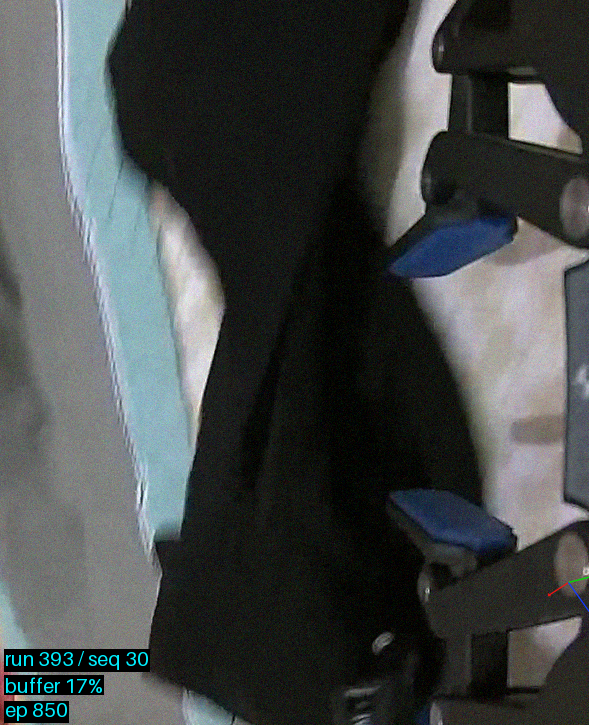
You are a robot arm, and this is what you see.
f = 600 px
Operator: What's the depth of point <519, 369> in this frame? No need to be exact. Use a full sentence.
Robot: The range from the camera to point <519, 369> is 0.21 metres.
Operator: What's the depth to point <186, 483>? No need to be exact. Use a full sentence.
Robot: The camera sees point <186, 483> at a depth of 0.41 metres.
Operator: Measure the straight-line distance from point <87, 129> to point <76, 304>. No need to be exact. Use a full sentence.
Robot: Measured point to point, point <87, 129> and point <76, 304> are 0.14 metres apart.
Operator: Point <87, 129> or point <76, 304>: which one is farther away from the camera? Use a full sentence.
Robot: Between point <87, 129> and point <76, 304>, the one lying at greater depth is point <76, 304>.
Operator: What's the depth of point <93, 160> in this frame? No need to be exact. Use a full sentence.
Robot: The depth of point <93, 160> is 0.36 metres.
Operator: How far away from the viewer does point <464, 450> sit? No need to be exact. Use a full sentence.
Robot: Point <464, 450> sits 0.22 metres from the camera.
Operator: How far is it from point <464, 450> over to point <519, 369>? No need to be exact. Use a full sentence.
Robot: Point <464, 450> and point <519, 369> sit about 0.04 metres from each other.
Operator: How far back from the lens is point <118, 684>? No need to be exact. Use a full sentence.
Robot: Seen from the camera, point <118, 684> lies at a depth of 0.62 metres.
